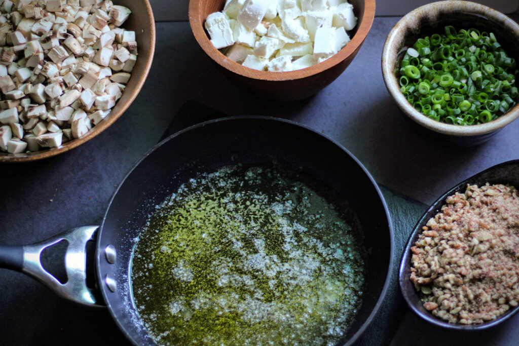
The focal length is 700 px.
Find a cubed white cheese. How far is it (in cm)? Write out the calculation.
Position in the image: (219, 30)
Edge pixels: (214, 13), (225, 46)
Size in pixels = √((225 − 214)² + (46 − 13)²) = 35 px
Actual size ≈ 2.8 cm
Distance from the camera = focal length × actual size / size in pixels = 700 × 2.8 / 35 = 56.0 cm
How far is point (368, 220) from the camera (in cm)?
56.0
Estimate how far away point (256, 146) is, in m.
0.590
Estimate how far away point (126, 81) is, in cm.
57.7
